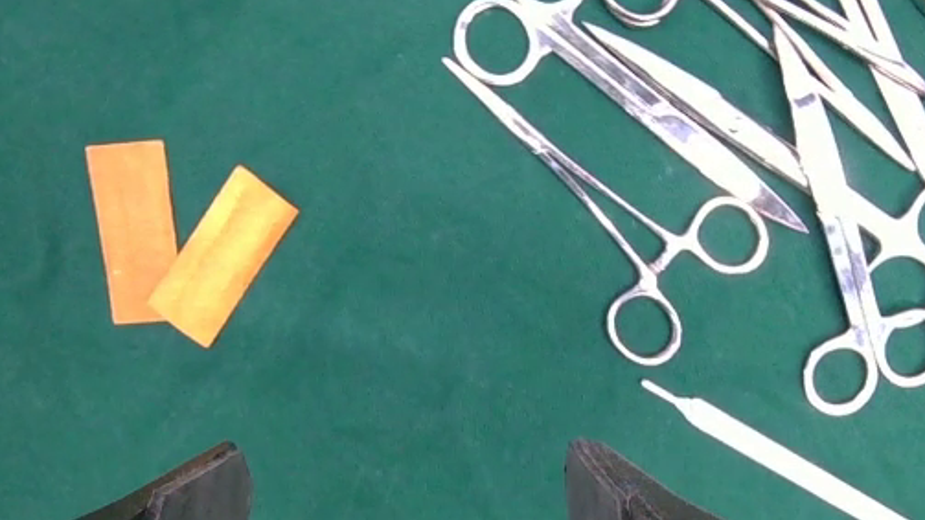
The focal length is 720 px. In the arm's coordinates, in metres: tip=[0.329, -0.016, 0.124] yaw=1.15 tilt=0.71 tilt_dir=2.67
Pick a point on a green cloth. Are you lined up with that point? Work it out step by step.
Green cloth: at (407, 372)
Spot straight below the gripper: (405, 372)
Gap right in the image ≈ 0.001 m
Gap up in the image ≈ 0.000 m
Image right, in the arm's axes = (cos(yaw), sin(yaw)) = (cos(1.15), sin(1.15)) = (0.408, 0.913)
Image up, in the arm's axes = (-sin(yaw), cos(yaw)) = (-0.913, 0.408)
Move = gap right × image right + gap up × image up = 0.001 × (0.408, 0.913) + 0.000 × (-0.913, 0.408) = (0.000, 0.001) m
New position = tip + move = (0.329, -0.016) + (0.000, 0.001) = (0.329, -0.015) m
Distance to move = √(0.000² + 0.001²) = 0.001 m
Lined up (within 0.02 m)? 0.001 < 0.02, so yes
